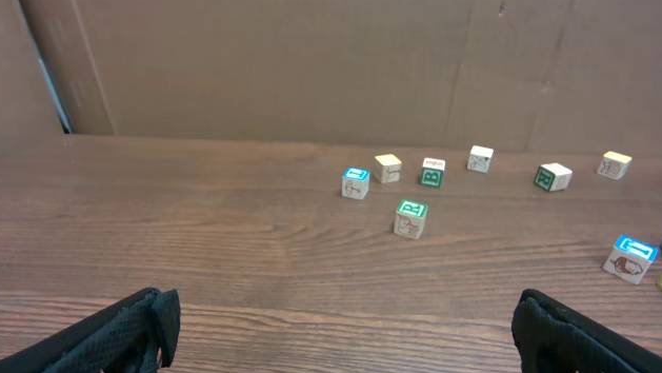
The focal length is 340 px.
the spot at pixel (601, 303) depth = 31.1 cm
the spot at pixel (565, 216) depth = 43.4 cm
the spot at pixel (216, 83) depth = 61.7 cm
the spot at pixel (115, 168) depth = 53.1 cm
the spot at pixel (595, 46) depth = 52.3 cm
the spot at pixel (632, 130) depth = 58.3 cm
